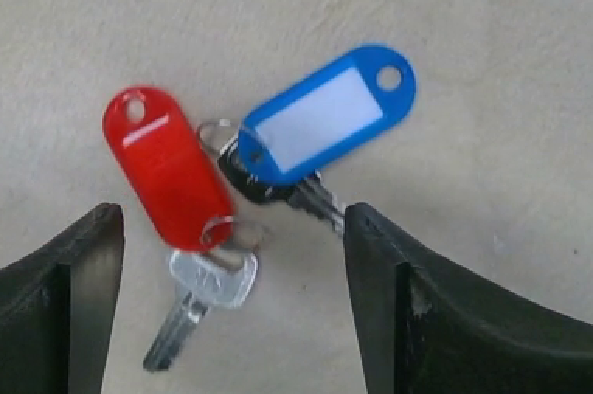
**Question:** width check, the red-tagged key at x=149, y=134 vs 1cm: is it wider
[a] No [b] Yes
**Answer:** [b] Yes

**Question:** width check, the blue-tagged key at x=359, y=95 vs 1cm: is it wider
[a] No [b] Yes
**Answer:** [b] Yes

**Question:** Estimate the camera's range to the red-tagged key at x=149, y=134.
[a] 16.2cm [b] 8.0cm [c] 3.9cm
**Answer:** [a] 16.2cm

**Question:** what length is the blue-tagged key at x=359, y=95
[a] 2.7cm [b] 4.9cm [c] 1.5cm
**Answer:** [b] 4.9cm

